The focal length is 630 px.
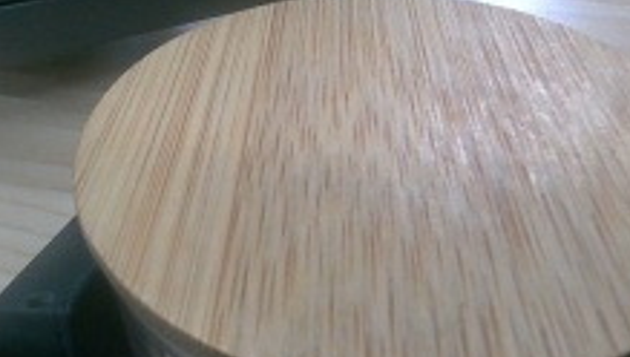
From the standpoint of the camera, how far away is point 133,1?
0.189m

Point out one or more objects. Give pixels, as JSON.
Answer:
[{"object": "jar", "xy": [404, 220]}]

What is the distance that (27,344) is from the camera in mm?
66

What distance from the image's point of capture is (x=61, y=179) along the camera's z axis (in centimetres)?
16.2

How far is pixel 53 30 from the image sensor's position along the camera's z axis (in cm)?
18.1

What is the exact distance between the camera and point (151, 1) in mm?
192

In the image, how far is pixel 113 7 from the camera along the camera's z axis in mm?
187

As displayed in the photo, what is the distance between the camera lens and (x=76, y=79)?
0.201 meters
